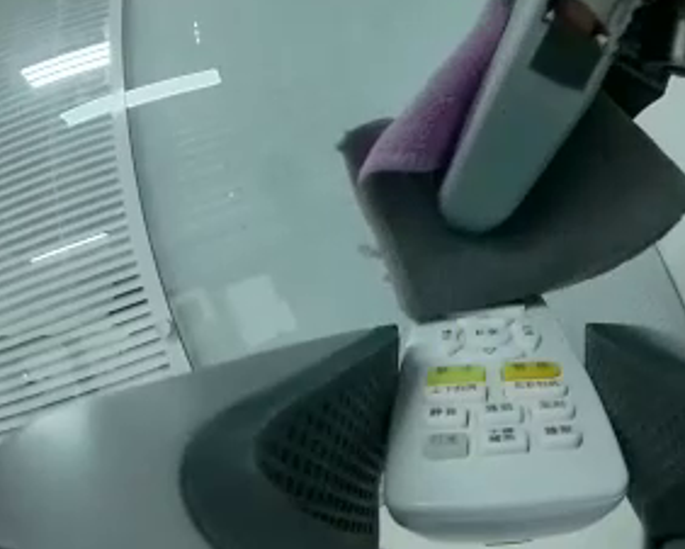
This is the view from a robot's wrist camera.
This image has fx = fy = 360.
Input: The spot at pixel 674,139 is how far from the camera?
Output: 59.8 cm
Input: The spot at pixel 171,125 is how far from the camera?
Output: 71.5 cm
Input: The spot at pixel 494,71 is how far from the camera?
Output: 9.2 cm
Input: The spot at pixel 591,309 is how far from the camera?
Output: 72.4 cm
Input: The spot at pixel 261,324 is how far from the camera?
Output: 71.1 cm
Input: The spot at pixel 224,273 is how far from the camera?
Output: 71.1 cm
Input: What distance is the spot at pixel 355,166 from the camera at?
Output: 12.5 cm
